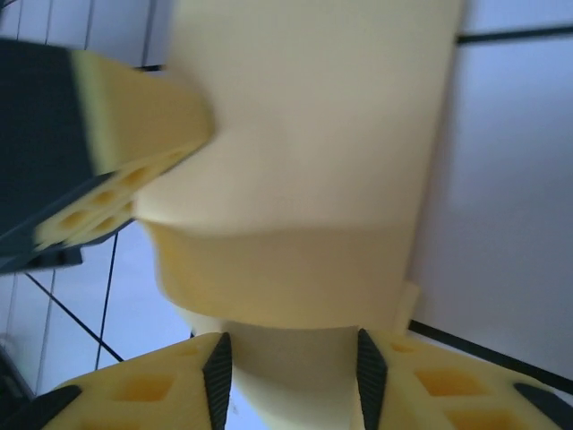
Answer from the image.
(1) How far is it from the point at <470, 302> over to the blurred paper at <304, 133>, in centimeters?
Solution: 7.9 cm
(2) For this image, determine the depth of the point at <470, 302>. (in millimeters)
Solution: 115 mm
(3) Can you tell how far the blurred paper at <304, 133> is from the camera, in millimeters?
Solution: 126 mm
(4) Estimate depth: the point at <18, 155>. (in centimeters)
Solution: 8.8 cm
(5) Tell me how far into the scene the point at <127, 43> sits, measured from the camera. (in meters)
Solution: 0.259 m
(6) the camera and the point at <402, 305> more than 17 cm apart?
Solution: no
